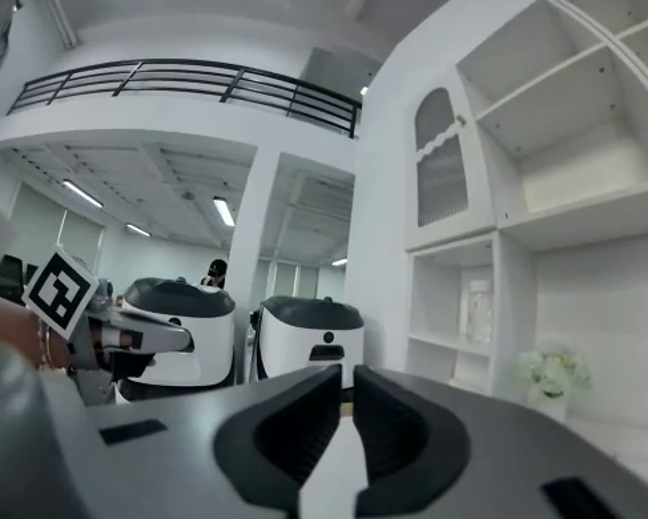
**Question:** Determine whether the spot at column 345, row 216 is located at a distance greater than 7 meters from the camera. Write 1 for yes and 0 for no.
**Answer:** 0

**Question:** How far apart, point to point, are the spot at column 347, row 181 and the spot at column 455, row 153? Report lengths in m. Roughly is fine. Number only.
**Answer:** 1.8

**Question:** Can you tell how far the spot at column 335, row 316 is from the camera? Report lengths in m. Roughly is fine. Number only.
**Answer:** 0.9

